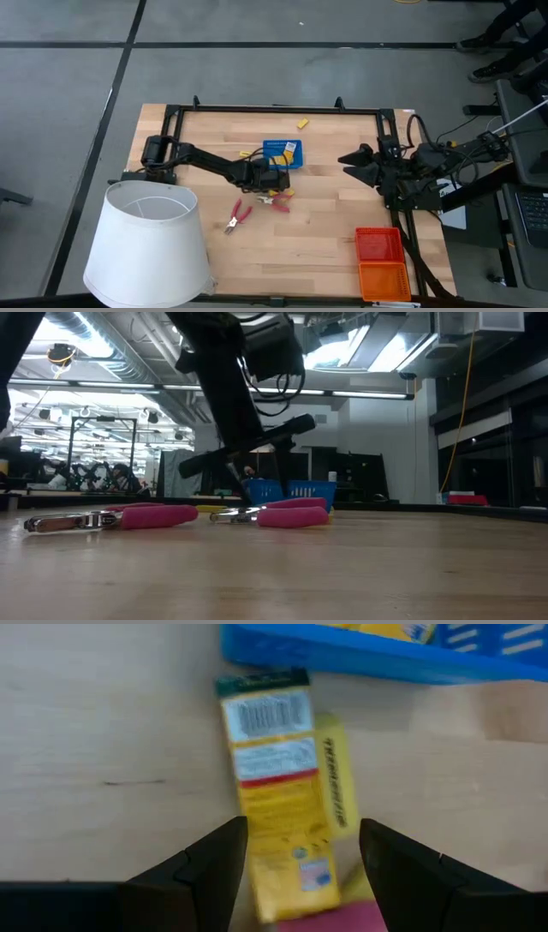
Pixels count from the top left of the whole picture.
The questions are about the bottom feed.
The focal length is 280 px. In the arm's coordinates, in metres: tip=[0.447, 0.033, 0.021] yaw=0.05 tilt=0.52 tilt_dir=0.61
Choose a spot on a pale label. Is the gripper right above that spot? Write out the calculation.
Pale label: at (275, 758)
Spot straight below the gripper: (293, 825)
Gap right in the image: about -0.009 m
Gap up in the image: about 0.028 m
Image right, in the arm's axes = (cos(yaw), sin(yaw)) = (cos(0.05), sin(0.05)) = (0.999, 0.050)
Image up, in the arm's axes = (-sin(yaw), cos(yaw)) = (-0.050, 0.999)
Move = gap right * image right + gap up * image up = -0.009 * (0.999, 0.050) + 0.028 * (-0.050, 0.999) = (-0.010, 0.028) m
Goal = tip + move = (0.447, 0.033) + (-0.010, 0.028) = (0.437, 0.061) m
Length of the move = sqrt((-0.010)^2 + 0.028^2) = 0.030 m
Lined up (within 0.02 m)? 0.030 >= 0.02, so no
